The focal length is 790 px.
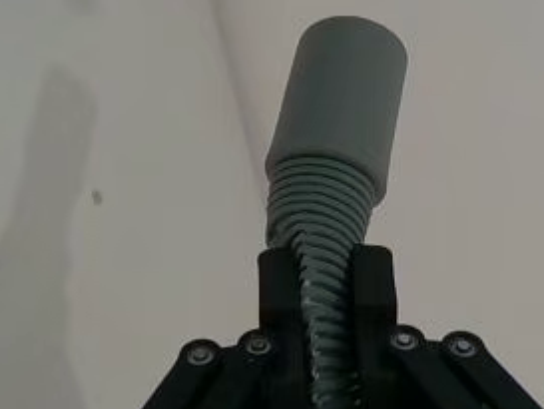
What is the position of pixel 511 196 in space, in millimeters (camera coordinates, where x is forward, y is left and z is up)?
(458, -141, 5)

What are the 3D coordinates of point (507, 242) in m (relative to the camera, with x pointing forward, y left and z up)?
(0.462, -0.140, -0.022)

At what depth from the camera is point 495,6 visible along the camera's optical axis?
1.473ft

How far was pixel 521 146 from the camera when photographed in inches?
17.84

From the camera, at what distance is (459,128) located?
1.539 feet

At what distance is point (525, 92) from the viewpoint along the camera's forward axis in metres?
0.449

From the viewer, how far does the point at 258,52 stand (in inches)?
20.55

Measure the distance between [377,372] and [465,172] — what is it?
345mm

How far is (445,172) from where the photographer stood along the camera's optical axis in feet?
1.563

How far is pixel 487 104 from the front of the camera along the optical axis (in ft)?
1.507

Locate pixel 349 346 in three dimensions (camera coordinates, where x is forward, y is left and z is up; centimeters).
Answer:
(15.2, -1.5, -2.7)

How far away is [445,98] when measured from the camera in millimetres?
470

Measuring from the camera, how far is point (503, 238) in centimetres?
46.3
